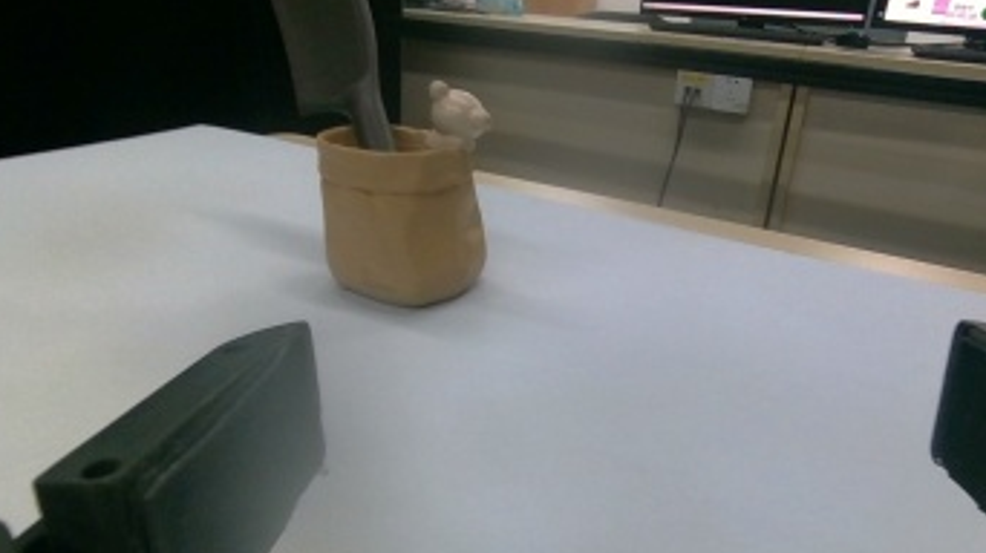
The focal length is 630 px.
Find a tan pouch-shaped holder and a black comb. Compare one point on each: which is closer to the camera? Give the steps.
Tan pouch-shaped holder: at (399, 220), depth ≈ 29.7 cm
Black comb: at (324, 36), depth ≈ 34.2 cm
Comparison: 29.7 < 34.2
Answer: tan pouch-shaped holder
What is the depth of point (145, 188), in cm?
45.7
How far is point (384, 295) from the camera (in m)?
0.314
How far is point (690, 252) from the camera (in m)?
0.412
